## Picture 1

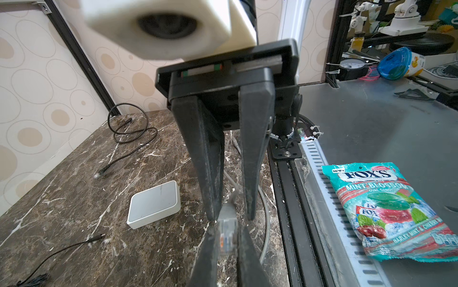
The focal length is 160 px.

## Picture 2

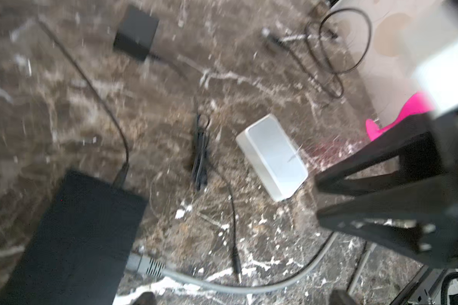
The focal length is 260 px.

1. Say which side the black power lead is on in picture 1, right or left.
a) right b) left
b
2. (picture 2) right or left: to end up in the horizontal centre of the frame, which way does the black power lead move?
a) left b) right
b
